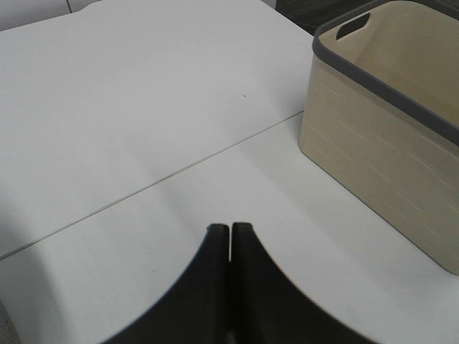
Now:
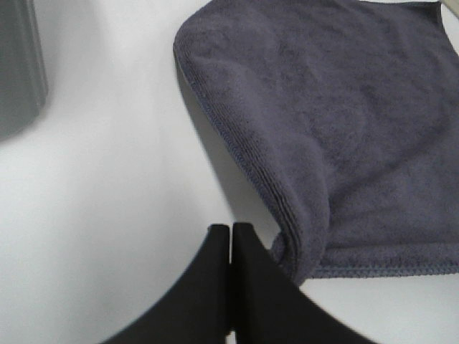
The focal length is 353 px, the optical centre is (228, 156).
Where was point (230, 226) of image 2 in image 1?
on the gripper
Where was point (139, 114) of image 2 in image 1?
out of view
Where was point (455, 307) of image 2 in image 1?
out of view
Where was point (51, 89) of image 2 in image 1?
out of view
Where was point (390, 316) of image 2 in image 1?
out of view
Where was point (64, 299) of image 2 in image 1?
out of view
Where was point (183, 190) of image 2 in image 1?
out of view
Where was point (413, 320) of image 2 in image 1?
out of view
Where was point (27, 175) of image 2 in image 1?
out of view
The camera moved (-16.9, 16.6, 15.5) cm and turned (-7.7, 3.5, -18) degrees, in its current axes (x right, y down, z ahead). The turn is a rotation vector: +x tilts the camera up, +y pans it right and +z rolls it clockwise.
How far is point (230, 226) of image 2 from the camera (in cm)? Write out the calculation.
Same point in image 1: it moves with the camera, so can't triangulate
Depth by eye ≈ 22.8 cm
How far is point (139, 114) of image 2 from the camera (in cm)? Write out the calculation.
Same point in image 1: out of view, so can't triangulate
Depth by eye ≈ 25.3 cm
